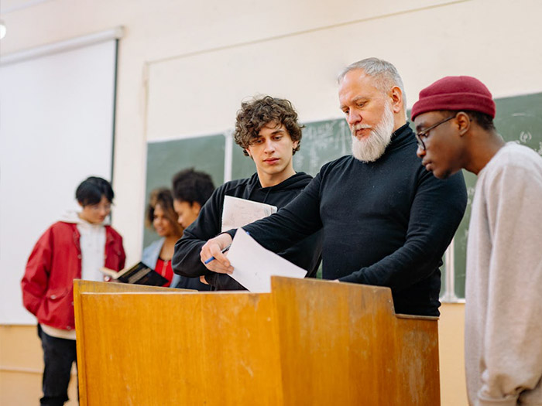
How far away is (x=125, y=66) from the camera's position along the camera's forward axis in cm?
540

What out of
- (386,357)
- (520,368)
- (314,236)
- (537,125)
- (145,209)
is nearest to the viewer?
(520,368)

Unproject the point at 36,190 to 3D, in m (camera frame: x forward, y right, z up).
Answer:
(5.68, -2.03, 0.11)

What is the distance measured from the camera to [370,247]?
1.88 meters

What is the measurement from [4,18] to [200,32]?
2.21m

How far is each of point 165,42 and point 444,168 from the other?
4.04 m

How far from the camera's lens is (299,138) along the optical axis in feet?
8.36

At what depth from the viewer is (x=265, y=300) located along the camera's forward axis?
1369 mm

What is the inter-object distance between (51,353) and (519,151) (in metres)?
3.19

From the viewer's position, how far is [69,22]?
5.71 meters

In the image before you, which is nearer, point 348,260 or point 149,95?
point 348,260

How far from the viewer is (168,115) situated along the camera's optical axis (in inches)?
202

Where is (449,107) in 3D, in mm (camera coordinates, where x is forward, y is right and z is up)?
(1575, 429, 229)

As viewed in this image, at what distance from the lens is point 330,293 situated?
1.47 metres

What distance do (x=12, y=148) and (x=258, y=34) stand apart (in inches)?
103

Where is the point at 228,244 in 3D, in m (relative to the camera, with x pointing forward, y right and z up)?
(2.09, -0.13, -0.13)

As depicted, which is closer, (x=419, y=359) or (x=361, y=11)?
(x=419, y=359)

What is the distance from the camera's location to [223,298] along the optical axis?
57.7 inches

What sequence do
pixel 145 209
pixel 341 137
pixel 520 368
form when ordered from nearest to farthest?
pixel 520 368 < pixel 341 137 < pixel 145 209

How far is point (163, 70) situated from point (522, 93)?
275 centimetres

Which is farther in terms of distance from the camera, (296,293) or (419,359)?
(419,359)

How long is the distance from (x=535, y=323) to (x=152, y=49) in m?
4.47

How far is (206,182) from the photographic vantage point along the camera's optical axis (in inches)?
171
